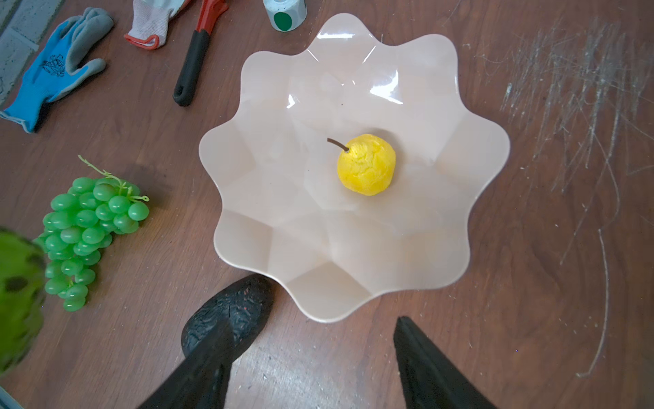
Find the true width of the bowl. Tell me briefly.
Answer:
Just about 23.4 centimetres.
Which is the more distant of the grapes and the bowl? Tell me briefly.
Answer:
That would be the grapes.
